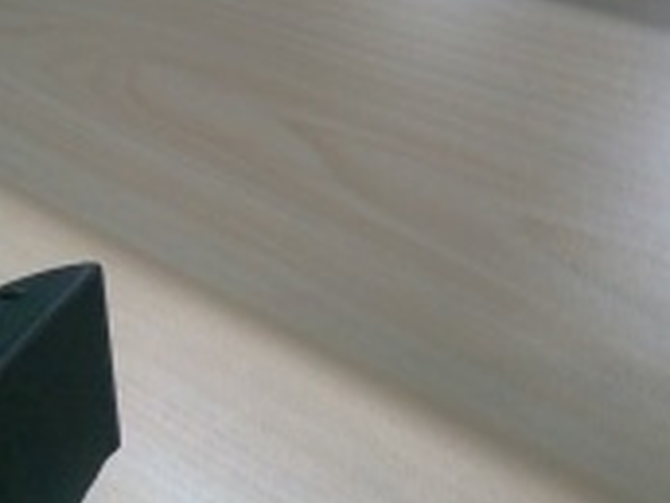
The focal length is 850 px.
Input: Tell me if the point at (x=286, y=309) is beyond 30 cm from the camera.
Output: No.
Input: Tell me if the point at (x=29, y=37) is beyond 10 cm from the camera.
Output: Yes.
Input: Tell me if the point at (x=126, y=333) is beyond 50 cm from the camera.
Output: No.
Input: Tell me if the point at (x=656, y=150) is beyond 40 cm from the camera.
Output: No.
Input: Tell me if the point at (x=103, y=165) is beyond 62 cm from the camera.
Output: No.
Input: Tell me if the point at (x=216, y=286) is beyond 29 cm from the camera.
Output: No.
